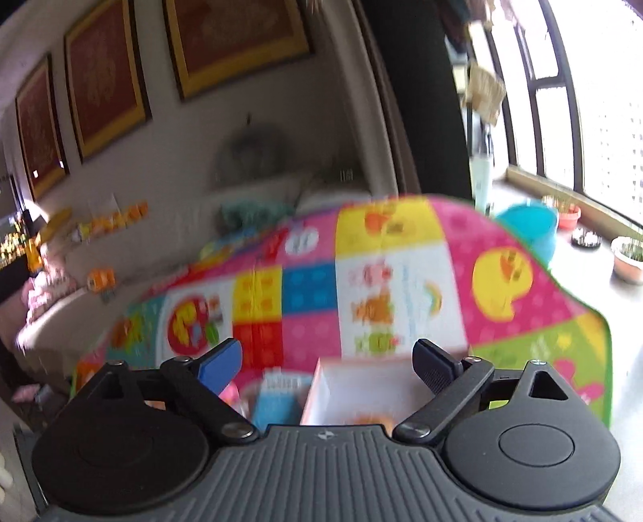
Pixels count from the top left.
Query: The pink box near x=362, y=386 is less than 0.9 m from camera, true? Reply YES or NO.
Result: YES
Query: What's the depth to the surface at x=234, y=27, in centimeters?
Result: around 100.2 cm
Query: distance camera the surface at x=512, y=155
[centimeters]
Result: around 291.1 cm
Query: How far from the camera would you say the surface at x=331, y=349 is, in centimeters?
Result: around 47.8 cm
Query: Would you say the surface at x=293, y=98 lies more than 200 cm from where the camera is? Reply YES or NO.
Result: NO
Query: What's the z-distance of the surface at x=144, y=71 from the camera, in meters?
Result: around 1.123 m
